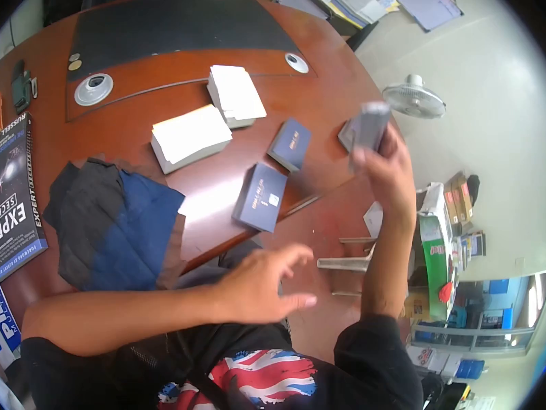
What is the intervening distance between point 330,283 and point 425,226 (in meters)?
0.756

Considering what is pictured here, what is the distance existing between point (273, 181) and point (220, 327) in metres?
0.267

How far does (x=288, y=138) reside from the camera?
334 millimetres

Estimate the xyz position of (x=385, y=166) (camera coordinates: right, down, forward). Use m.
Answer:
(0.138, -0.048, 0.226)

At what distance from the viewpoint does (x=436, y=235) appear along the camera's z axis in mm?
1007

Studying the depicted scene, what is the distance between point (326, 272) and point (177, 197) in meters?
1.283

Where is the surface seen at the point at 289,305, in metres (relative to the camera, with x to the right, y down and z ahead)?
(0.021, 0.118, 0.228)

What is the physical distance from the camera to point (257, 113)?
0.939 ft

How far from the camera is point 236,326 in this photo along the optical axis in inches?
12.95

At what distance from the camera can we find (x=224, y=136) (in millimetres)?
249

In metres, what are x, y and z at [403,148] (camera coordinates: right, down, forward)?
(0.179, -0.079, 0.239)

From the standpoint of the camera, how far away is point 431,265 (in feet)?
3.575

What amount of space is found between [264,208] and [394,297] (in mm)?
273

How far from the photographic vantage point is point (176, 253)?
0.783 feet

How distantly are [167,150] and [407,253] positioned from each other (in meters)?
0.367

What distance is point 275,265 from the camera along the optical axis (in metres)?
0.235

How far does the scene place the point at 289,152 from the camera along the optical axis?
0.325 metres

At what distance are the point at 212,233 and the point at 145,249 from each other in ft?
0.547
